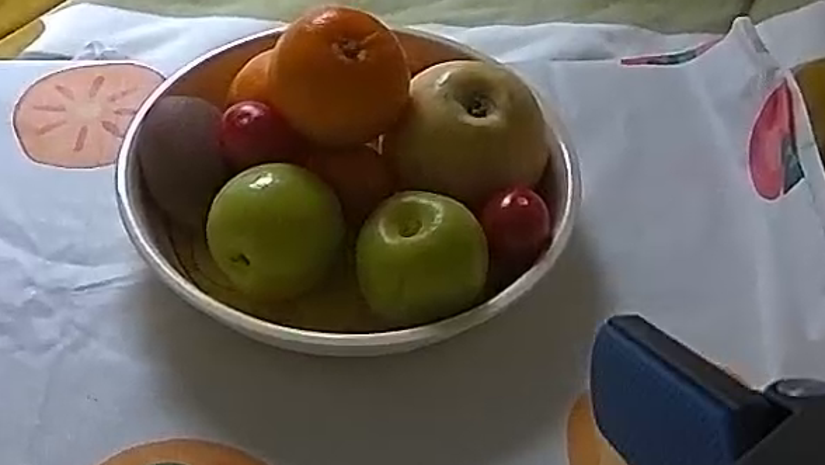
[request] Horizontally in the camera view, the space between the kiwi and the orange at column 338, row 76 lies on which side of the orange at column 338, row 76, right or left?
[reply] left
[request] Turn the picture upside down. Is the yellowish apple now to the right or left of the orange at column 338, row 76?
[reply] left
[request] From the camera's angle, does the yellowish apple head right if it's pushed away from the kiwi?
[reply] yes
